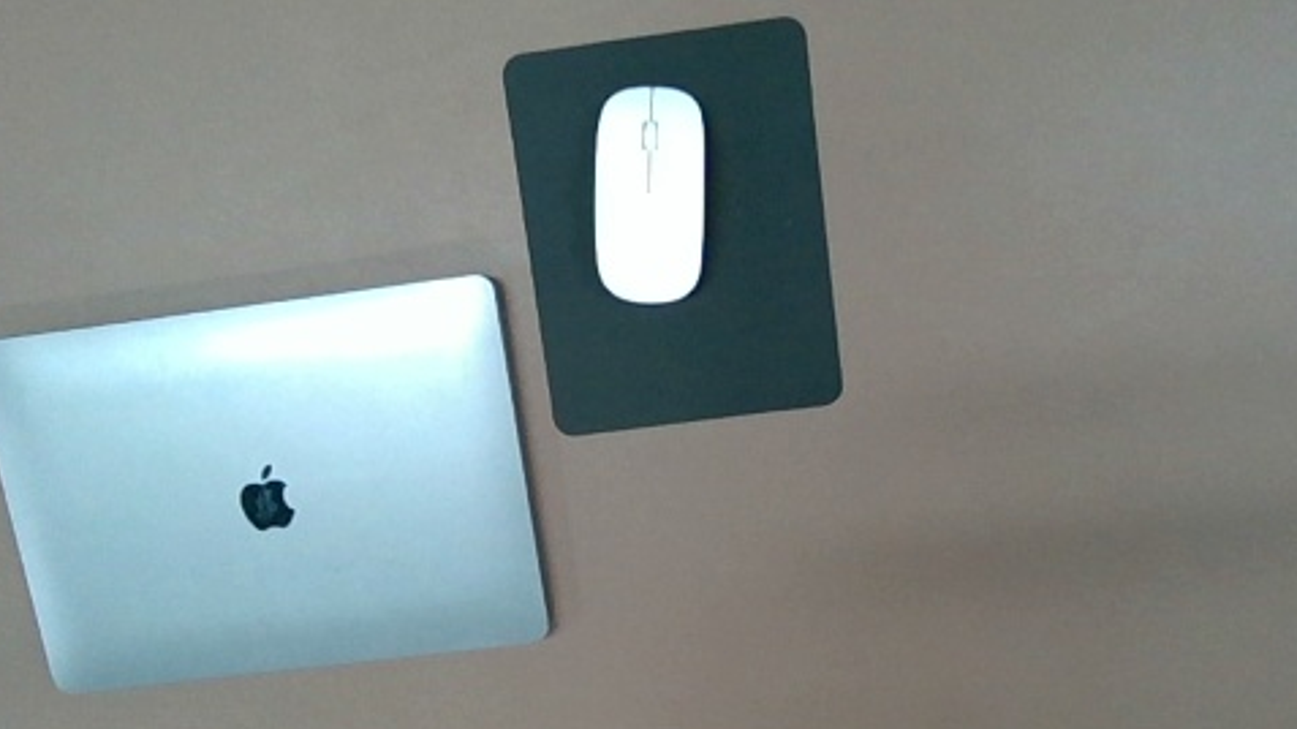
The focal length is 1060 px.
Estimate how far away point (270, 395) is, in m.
0.594
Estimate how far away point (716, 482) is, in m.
0.607
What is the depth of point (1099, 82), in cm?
56.3
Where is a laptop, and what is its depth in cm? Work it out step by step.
Position in the image: (270, 488)
Edge pixels: (14, 524), (520, 456)
Span in pixels = √((520 − 14)² + (524 − 456)²) = 511 px
Physical span ≈ 30.4 cm
Distance from the camera = focal length × physical span ÷ span in pixels = 1060 × 30.4 ÷ 511 = 63.1 cm
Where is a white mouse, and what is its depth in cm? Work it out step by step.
Position in the image: (651, 161)
Edge pixels: (649, 88), (649, 303)
Span in pixels = 303 − 88 = 215 px
Physical span ≈ 11.1 cm
Distance from the camera = focal length × physical span ÷ span in pixels = 1060 × 11.1 ÷ 215 = 54.7 cm
